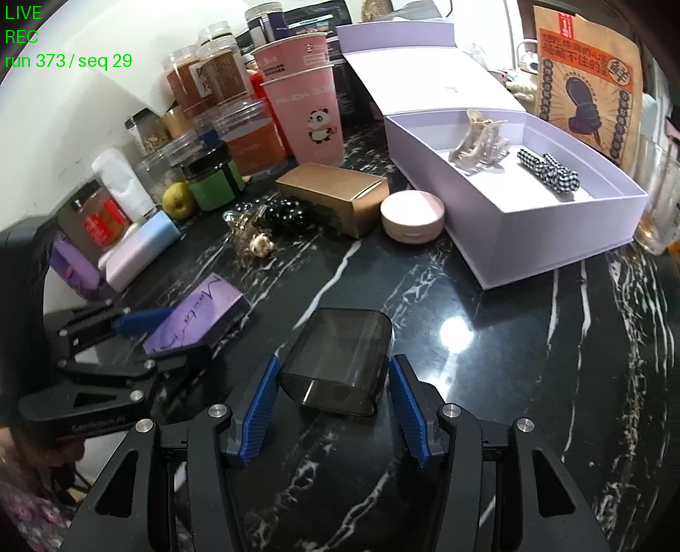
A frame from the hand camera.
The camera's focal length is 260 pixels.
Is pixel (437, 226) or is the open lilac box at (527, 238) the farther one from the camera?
pixel (437, 226)
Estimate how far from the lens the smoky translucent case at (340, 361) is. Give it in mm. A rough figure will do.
104 mm
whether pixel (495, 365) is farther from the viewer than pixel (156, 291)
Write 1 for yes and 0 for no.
0
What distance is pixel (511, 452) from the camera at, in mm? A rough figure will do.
55 mm
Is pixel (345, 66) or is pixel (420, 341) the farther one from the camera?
pixel (345, 66)
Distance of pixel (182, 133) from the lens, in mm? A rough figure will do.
318 mm
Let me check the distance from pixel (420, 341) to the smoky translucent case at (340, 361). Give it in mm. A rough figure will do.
59 mm
